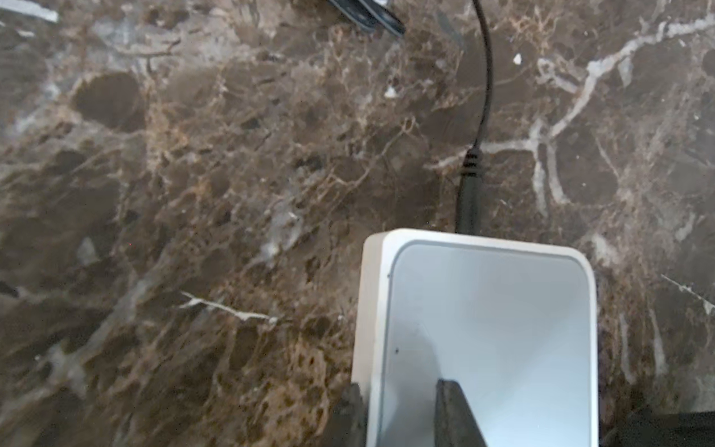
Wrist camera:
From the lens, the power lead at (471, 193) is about 13cm away.
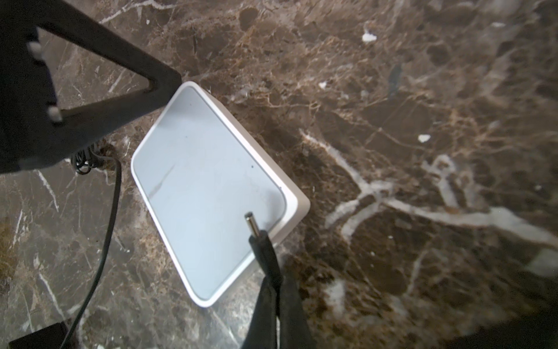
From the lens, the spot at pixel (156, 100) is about 12cm away.
